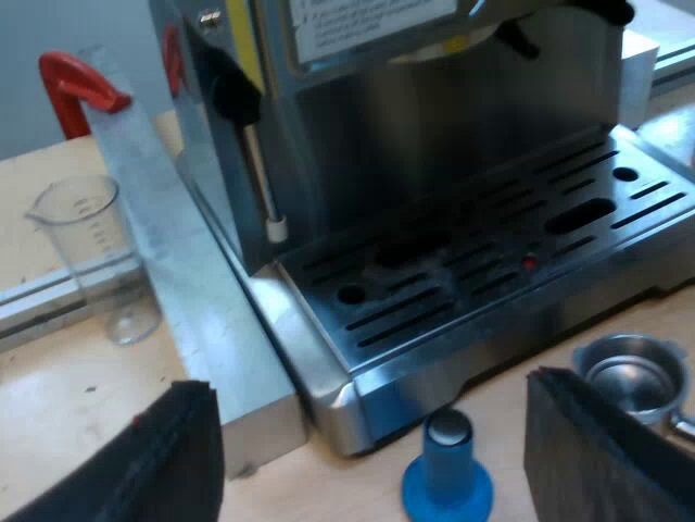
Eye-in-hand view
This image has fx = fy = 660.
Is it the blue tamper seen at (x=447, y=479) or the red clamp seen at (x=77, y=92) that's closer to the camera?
Closer: the blue tamper
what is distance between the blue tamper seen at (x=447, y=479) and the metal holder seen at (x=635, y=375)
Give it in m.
My estimate is 0.143 metres.
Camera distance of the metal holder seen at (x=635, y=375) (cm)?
About 39.8 centimetres from the camera.
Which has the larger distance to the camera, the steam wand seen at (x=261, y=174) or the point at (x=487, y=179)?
The point at (x=487, y=179) is more distant.
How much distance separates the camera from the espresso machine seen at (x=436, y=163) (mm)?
I'd estimate 465 millimetres.
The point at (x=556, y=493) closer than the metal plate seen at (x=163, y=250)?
yes
